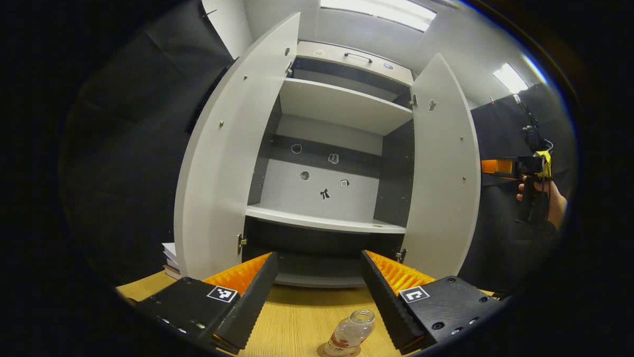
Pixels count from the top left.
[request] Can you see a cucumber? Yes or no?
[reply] no
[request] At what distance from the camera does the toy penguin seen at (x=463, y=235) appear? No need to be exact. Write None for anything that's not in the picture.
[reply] None
